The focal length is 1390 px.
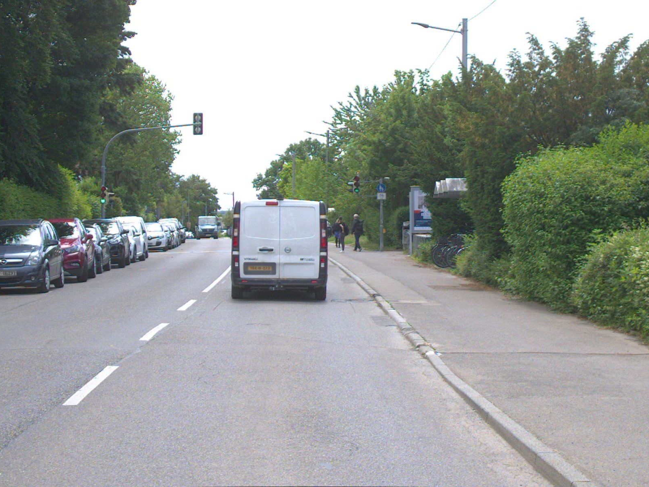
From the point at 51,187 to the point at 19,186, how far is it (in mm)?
5547

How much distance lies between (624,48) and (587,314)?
10.2m

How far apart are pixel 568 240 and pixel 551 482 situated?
1537 cm

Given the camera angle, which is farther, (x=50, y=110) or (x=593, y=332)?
(x=50, y=110)

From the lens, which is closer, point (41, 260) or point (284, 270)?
point (284, 270)

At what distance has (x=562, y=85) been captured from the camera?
30.3 meters

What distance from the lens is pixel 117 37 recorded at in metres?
59.7

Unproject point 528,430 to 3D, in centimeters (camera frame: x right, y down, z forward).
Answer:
(147, 133, 1003)

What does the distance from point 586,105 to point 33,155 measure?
967 inches

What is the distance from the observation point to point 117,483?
26.5 feet

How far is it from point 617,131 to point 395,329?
37.3 ft

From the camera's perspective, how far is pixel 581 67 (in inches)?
1203

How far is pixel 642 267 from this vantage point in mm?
18126

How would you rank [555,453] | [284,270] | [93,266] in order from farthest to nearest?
[93,266]
[284,270]
[555,453]

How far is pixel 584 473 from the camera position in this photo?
322 inches

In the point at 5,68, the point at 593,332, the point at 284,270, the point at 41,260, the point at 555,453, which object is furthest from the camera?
the point at 5,68

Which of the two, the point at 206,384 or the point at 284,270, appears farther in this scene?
the point at 284,270

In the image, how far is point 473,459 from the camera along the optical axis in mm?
9105

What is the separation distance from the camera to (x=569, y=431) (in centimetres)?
989

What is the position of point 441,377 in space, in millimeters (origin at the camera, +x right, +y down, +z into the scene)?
(1183, 1345, 14051)

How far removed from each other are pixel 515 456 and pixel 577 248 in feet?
47.0

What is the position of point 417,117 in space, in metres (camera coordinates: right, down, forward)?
(4.58, -6.16, 68.35)

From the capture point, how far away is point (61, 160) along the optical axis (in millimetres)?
53557
